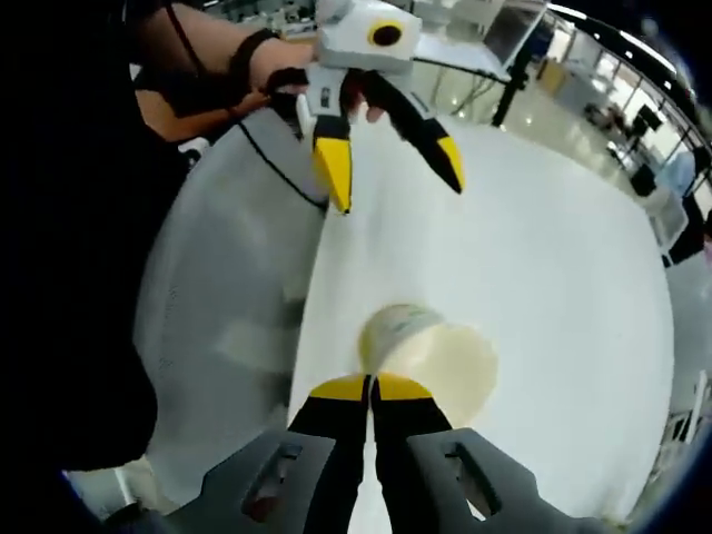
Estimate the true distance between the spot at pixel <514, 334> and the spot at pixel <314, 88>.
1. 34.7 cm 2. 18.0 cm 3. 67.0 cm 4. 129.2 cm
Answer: 1. 34.7 cm
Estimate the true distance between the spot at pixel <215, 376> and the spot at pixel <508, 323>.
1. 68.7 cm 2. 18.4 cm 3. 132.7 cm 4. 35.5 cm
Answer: 4. 35.5 cm
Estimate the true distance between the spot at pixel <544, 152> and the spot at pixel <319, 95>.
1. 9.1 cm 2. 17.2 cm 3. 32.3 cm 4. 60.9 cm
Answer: 4. 60.9 cm
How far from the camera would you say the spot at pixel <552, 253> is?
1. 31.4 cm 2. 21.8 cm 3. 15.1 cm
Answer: 1. 31.4 cm
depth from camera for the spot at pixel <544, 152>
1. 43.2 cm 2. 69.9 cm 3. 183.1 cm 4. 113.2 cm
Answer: 1. 43.2 cm
